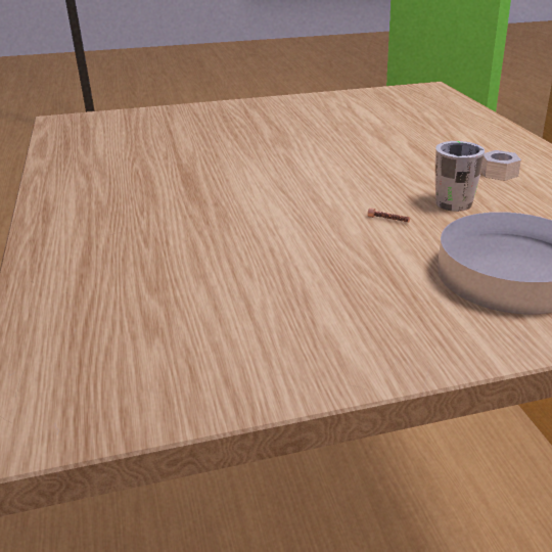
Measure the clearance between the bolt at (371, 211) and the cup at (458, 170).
2 in
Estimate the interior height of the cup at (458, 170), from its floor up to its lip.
2 in
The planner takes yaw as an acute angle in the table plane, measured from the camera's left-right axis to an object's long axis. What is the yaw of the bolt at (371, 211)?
28 degrees
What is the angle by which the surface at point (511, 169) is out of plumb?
1 degree
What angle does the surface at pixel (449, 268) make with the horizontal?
90 degrees
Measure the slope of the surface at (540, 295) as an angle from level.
90 degrees
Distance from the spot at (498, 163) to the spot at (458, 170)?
4 in
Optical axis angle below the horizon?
31 degrees
